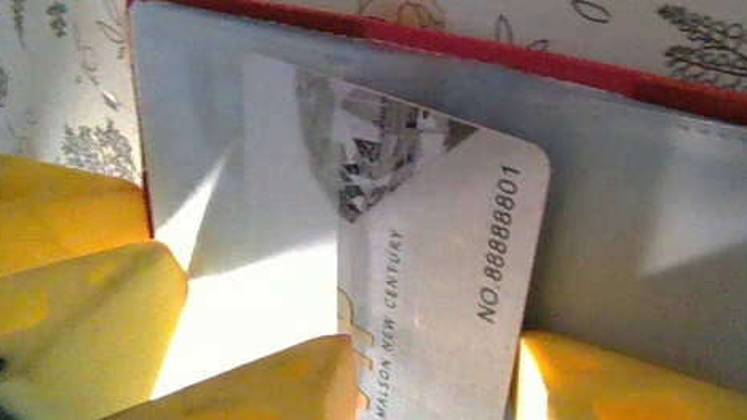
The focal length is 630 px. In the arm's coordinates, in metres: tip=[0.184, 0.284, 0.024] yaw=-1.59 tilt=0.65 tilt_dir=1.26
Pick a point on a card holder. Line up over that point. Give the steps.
Card holder: at (551, 72)
Going straight down, the gripper lands at: (435, 364)
Offset right in the image ≈ 0.013 m
Offset up in the image ≈ 0.045 m
Image right, in the arm's axes = (cos(yaw), sin(yaw)) = (cos(-1.59), sin(-1.59)) = (-0.019, -1.000)
Image up, in the arm's axes = (-sin(yaw), cos(yaw)) = (1.000, -0.019)
Move = offset right * image right + offset up * image up = 0.013 * (-0.019, -1.000) + 0.045 * (1.000, -0.019) = (0.045, -0.014) m
Target = tip + move = (0.184, 0.284) + (0.045, -0.014) = (0.229, 0.270) m
Distance to move = sqrt(0.045^2 + (-0.014)^2) = 0.047 m
Lined up before moving (within 0.02 m)? 0.047 >= 0.02, so no
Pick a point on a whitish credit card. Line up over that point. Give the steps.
Whitish credit card: at (455, 256)
Going straight down, the gripper lands at: (435, 364)
Offset right in the image ≈ 0.005 m
Offset up in the image ≈ 0.020 m
Image right, in the arm's axes = (cos(yaw), sin(yaw)) = (cos(-1.59), sin(-1.59)) = (-0.019, -1.000)
Image up, in the arm's axes = (-sin(yaw), cos(yaw)) = (1.000, -0.019)
Move = offset right * image right + offset up * image up = 0.005 * (-0.019, -1.000) + 0.020 * (1.000, -0.019) = (0.020, -0.005) m
Target = tip + move = (0.184, 0.284) + (0.020, -0.005) = (0.204, 0.279) m
Distance to move = sqrt(0.020^2 + (-0.005)^2) = 0.021 m
Lined up before moving (within 0.02 m)? 0.021 >= 0.02, so no
